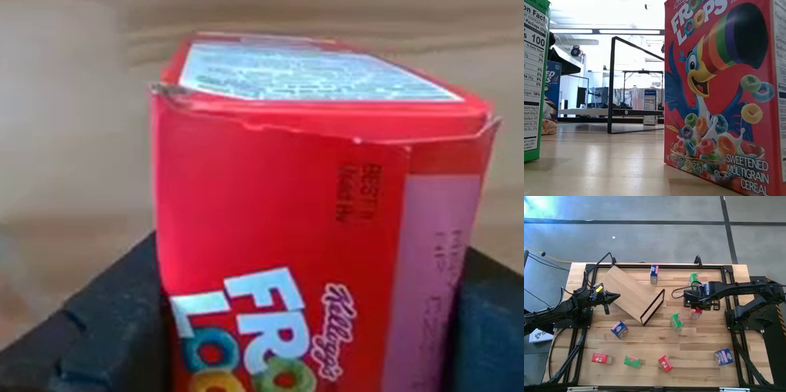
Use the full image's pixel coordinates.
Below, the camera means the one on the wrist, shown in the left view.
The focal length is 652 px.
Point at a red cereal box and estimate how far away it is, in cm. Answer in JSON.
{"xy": [315, 251], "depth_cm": 7.4}
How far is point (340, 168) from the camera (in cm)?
7.1
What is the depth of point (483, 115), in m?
0.07
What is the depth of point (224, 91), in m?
0.08
